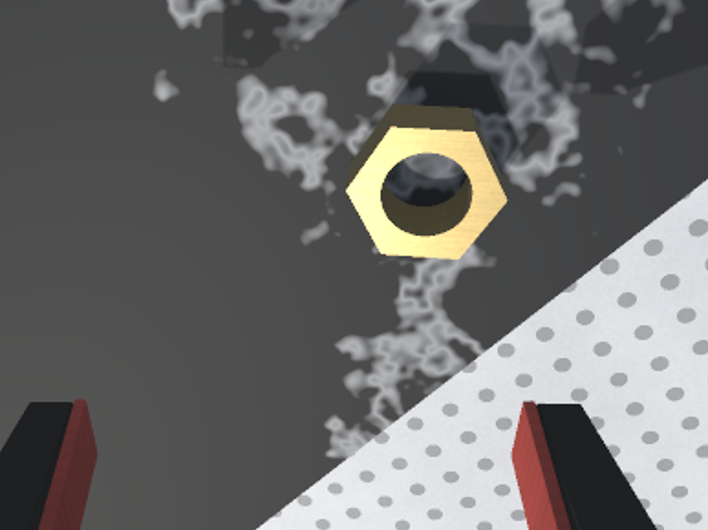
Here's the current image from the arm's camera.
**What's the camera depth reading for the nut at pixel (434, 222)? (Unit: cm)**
17.3

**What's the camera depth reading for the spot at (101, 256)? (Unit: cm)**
18.9

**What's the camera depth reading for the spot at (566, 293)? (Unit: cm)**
18.8

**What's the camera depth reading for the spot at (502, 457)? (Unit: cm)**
21.0

